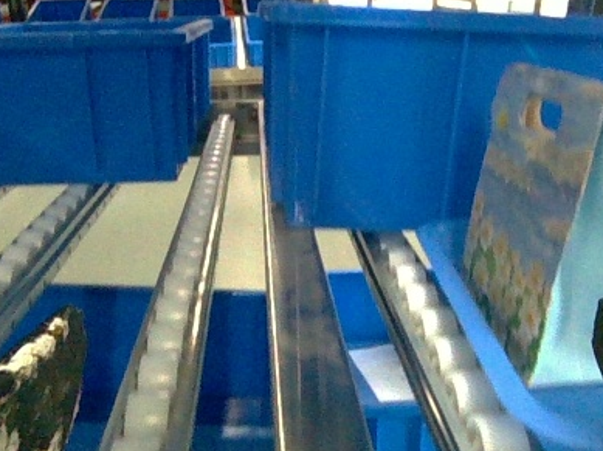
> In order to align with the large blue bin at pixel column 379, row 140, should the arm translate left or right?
right
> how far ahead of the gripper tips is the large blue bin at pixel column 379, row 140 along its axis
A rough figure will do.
343mm
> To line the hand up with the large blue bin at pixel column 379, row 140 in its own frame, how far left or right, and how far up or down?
57mm to the right, then 141mm down
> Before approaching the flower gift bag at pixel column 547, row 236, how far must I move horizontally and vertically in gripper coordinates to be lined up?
117mm to the right, then 108mm down
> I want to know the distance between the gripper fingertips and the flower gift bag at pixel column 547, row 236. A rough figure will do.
235mm
